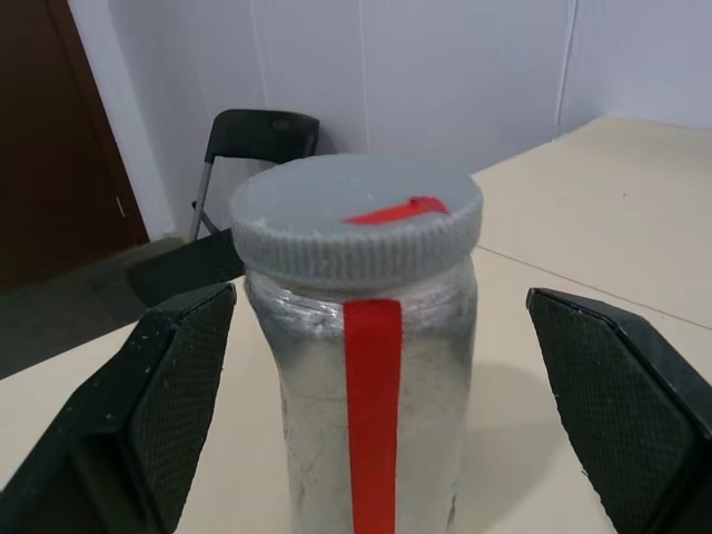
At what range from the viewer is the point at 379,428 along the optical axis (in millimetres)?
88

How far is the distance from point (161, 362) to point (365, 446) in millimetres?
46

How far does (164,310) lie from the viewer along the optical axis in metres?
0.078

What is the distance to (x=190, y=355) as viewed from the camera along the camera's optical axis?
0.239 ft

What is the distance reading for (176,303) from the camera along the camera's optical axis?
0.082m

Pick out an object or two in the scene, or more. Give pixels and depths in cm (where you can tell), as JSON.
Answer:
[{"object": "table", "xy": [601, 246]}, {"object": "jar", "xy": [374, 423], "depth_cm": 8.7}]

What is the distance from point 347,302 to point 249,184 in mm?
43

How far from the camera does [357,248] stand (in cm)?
7.1

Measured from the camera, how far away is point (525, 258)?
284 millimetres

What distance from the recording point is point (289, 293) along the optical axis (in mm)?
80

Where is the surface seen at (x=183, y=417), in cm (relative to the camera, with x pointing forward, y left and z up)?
(6.9, 2.7, -2.4)

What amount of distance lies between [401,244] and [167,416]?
0.146 ft

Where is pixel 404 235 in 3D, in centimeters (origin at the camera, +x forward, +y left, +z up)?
(7.3, -0.8, 0.6)

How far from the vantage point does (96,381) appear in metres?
0.064

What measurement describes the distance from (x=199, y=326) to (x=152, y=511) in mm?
29

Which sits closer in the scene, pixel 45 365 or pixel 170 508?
pixel 170 508

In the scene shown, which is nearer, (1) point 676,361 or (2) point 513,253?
(1) point 676,361

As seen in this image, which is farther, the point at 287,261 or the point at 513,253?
the point at 513,253
